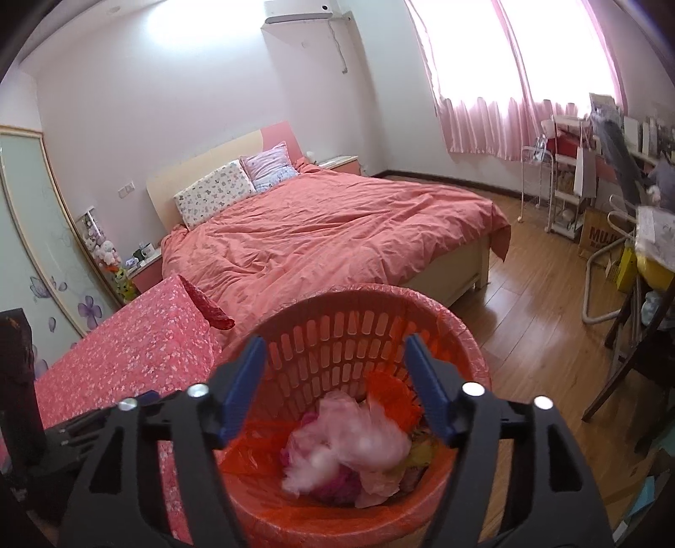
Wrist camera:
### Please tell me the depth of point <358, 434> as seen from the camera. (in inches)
11.3 in.

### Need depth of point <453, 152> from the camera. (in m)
2.105 m.

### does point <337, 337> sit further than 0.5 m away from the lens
No.

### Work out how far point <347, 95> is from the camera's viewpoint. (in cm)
243.6 cm.

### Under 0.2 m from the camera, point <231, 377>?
Yes.

